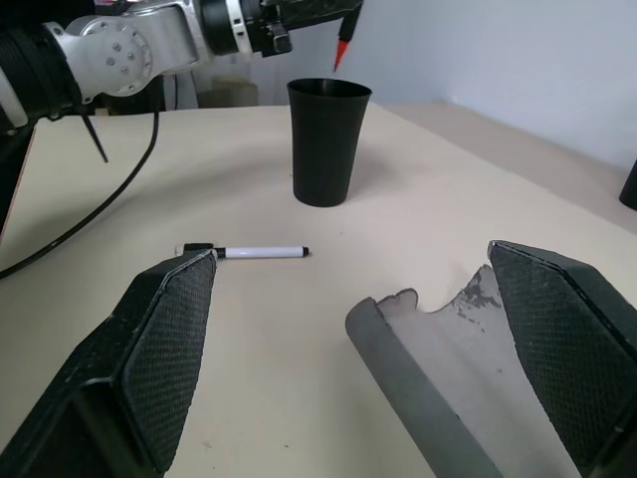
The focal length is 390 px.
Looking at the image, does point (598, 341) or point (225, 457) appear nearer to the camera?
point (598, 341)

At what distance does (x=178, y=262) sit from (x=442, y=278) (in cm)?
27.6

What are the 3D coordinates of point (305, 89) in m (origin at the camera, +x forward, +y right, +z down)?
(0.384, -0.009, -0.146)

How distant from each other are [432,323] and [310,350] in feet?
0.298

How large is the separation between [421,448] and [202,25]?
32.1cm

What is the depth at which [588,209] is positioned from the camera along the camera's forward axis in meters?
0.460

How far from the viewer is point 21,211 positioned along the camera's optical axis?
36.9 cm

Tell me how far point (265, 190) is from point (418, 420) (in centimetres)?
29.9

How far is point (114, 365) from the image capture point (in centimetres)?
5.7

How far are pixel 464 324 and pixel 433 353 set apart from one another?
0.133 ft

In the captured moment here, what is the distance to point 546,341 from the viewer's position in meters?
0.077

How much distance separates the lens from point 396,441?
0.207 metres

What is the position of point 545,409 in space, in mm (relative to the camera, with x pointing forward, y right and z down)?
(77, 46, 34)

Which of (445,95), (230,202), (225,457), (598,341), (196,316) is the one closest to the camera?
(598,341)

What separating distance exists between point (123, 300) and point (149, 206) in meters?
0.348

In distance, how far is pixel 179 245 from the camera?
13.51 inches

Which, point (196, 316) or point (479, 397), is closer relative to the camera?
point (196, 316)

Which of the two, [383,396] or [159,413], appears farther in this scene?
[383,396]

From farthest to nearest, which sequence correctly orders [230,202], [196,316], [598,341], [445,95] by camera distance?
[445,95] → [230,202] → [196,316] → [598,341]

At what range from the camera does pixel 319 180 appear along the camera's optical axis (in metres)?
0.392

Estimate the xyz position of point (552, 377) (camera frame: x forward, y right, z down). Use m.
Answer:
(0.074, 0.045, 0.026)

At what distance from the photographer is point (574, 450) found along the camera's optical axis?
6.7 centimetres

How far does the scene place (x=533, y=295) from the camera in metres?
0.082
